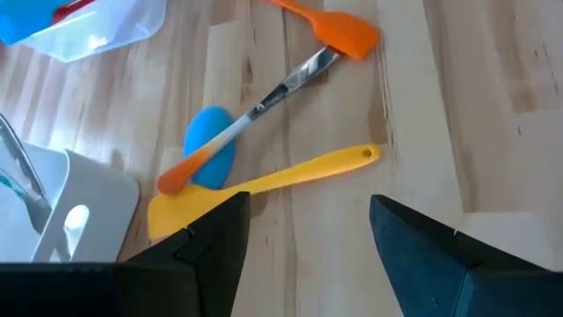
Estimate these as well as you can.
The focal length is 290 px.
**How should the TCP move, along its own three axes, to reach the yellow spatula seen at 174,210? A rough figure will do. Answer in a sentence.**
The move that takes the tool tip to the yellow spatula seen at 174,210, in its own frame, is 105 mm left, 69 mm down and 120 mm forward.

**fingertips—the orange spatula seen at 345,32 distance? A rough figure will do. Answer in a sentence.**
Right now, the orange spatula seen at 345,32 is 206 mm from the gripper tips.

